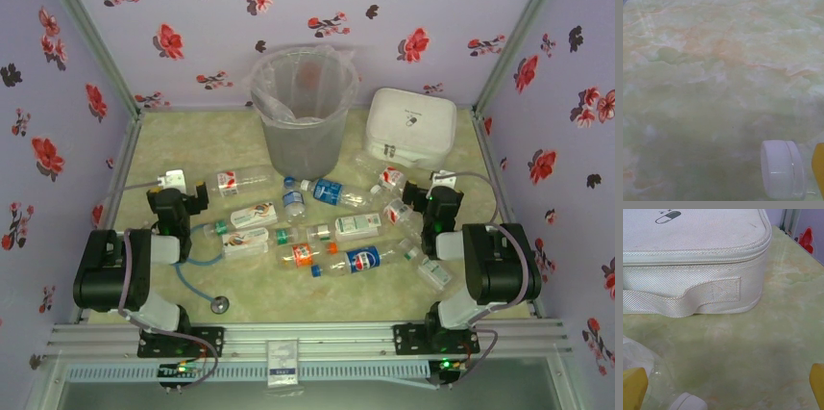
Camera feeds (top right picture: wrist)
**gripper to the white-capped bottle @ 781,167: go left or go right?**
Right.

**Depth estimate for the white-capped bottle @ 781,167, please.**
0.118m.

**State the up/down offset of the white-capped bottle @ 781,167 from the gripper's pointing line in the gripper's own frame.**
0.031m down.

